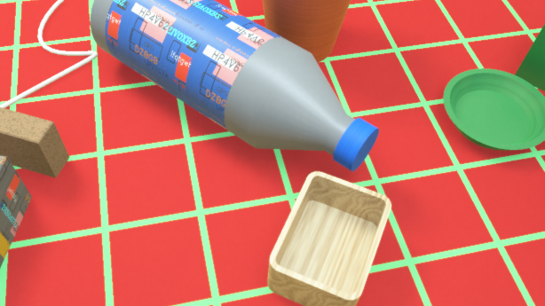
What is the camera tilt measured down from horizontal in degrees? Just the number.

53

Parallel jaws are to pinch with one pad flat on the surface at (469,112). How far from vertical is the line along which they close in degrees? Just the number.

0

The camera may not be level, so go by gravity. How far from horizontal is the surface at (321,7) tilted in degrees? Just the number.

82

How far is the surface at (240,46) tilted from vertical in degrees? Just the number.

78

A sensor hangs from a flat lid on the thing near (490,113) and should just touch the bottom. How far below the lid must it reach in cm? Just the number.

1.0

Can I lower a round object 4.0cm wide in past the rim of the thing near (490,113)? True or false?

True

